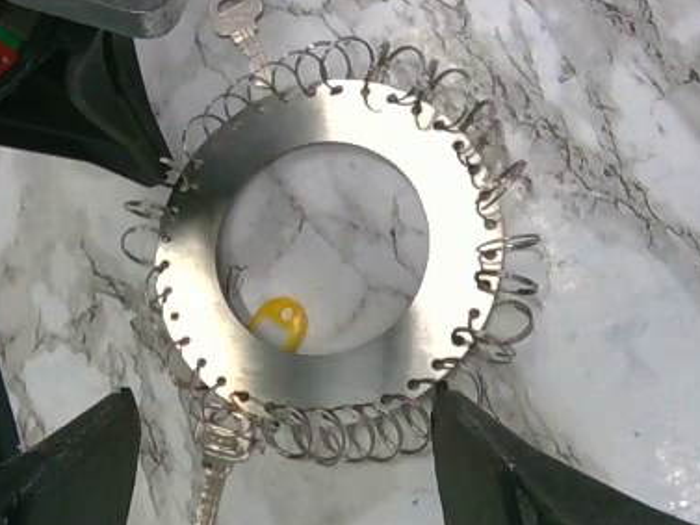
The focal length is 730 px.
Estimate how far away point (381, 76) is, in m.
0.295
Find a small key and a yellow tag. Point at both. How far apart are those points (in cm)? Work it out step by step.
Small key: at (240, 10), depth: about 32.1 cm
Yellow tag: at (281, 312), depth: about 29.3 cm
Gap across the image: about 13.5 cm
Depth gap = 32.1 - 29.3 = 2.8 cm
Total distance = sqrt(gap across the image^2 + depth gap^2) = sqrt(13.5^2 + 2.8^2) = 13.8 cm
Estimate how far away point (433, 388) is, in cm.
26.7
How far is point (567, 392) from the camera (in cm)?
25.4
